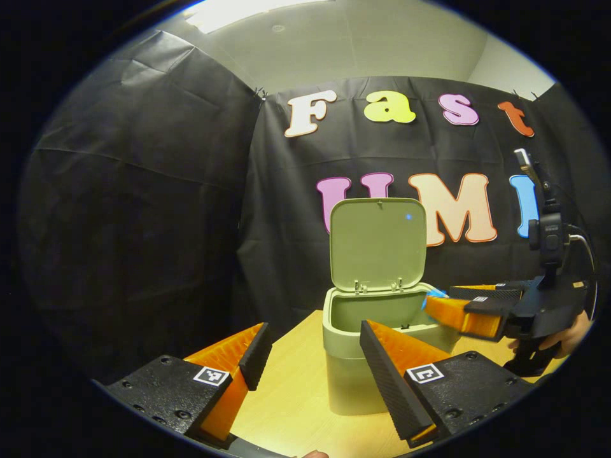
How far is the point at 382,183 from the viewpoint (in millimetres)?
690

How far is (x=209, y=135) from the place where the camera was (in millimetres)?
602

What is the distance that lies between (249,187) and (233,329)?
74.9 centimetres

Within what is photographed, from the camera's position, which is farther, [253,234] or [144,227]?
[253,234]

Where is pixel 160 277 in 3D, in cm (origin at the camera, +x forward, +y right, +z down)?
(44.7, -40.7, 14.8)

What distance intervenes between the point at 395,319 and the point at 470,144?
2.590ft

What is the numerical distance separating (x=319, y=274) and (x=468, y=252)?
0.61m

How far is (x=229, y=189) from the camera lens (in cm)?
76.9

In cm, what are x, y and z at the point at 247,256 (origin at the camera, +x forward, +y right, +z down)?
(93.3, -27.5, 14.5)

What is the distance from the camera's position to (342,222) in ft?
1.19

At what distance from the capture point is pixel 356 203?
1.161 ft

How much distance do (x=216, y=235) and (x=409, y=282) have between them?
0.65m

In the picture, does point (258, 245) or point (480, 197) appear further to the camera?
point (258, 245)

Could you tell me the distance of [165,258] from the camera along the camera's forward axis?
473mm

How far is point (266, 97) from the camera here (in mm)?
908

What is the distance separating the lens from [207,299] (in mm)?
639

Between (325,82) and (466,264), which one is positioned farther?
(325,82)
